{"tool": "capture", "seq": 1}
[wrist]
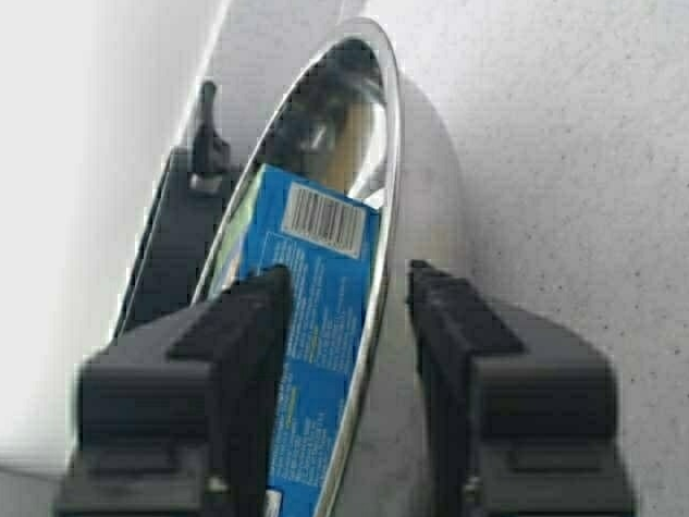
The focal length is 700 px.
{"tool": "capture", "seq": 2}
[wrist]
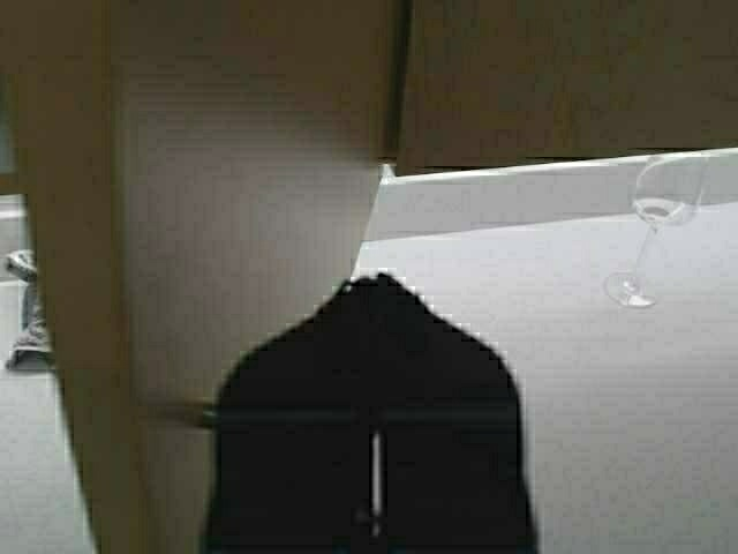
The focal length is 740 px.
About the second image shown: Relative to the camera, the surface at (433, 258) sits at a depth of 976 millimetres.
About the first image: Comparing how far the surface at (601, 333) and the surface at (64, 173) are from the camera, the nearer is the surface at (601, 333).
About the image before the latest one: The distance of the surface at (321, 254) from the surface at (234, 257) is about 38 millimetres.
